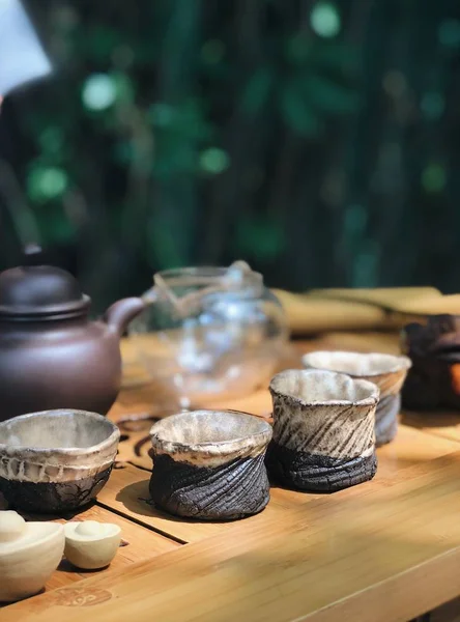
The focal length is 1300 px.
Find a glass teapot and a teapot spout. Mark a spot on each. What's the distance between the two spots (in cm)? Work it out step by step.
Glass teapot: pixel (207, 334), depth ≈ 97.0 cm
Teapot spout: pixel (123, 313), depth ≈ 89.5 cm
Gap in the image plane ≈ 5.9 cm
Depth gap = 97.0 − 89.5 = 7.5 cm
Distance = √(gap in the image plane² + depth gap²) = √(5.9² + 7.5²) = 9.5 cm
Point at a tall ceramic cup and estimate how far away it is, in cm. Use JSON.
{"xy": [322, 430], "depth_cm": 77.6}
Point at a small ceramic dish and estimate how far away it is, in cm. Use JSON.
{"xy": [210, 464], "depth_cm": 73.3}
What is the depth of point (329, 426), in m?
0.774
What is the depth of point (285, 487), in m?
0.793
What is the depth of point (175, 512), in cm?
74.9
